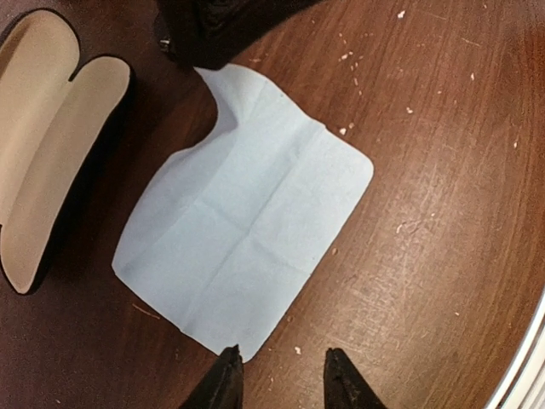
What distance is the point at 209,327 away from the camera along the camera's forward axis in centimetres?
14.5

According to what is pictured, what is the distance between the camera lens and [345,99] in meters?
0.150

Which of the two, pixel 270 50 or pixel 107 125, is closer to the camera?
pixel 107 125

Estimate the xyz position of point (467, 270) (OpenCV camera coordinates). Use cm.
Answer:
(11.2, 3.4, 14.5)

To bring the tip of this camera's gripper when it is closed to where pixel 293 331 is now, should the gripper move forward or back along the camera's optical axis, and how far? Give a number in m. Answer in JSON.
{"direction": "forward", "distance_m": 0.052}

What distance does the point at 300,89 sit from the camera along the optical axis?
15.1cm

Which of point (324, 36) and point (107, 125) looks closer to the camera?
point (107, 125)

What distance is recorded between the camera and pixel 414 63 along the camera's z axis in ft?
0.495

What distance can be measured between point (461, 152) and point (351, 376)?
14.5 centimetres

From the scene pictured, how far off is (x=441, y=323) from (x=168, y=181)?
178mm

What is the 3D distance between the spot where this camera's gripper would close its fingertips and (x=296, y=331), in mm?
53

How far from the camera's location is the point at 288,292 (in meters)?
0.146

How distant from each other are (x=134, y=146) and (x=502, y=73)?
0.845ft

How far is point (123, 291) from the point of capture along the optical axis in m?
0.147

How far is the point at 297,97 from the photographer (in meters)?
0.150

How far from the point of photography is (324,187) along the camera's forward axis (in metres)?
0.148

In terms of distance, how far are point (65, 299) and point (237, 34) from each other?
0.607ft

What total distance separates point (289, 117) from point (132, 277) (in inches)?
4.97

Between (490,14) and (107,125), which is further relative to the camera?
(490,14)

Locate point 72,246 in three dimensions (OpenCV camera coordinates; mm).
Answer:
(-131, 21, 148)

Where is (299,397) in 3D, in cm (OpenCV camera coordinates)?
(1.1, 10.7, 14.3)

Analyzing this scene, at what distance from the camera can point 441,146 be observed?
0.486 ft

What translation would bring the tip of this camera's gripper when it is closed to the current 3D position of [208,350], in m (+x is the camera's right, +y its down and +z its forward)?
(-0.041, 0.024, 0.052)

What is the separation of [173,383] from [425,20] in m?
0.290

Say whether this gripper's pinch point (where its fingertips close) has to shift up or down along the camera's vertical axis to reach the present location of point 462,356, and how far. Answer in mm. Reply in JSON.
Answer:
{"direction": "down", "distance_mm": 39}
